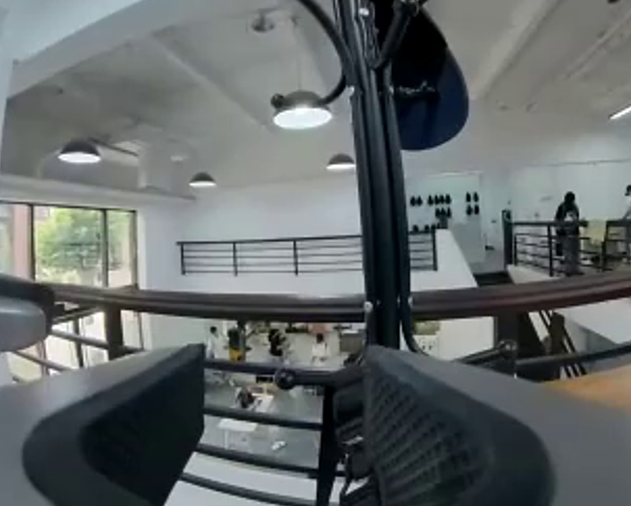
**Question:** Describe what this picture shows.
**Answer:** Between two dark gripper fingers, the view looks past a black upright pole and railing over a bright, white-walled two-level room, with people on the floor below and on an upper level to the right.

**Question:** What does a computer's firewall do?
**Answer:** Filters network traffic to block unwanted connections

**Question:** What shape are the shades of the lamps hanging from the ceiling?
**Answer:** Rounded domes

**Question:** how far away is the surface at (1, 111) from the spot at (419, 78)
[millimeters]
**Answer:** 1792

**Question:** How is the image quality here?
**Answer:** The scene is brightly lit, but the picture is a little soft and distant details are blurry.

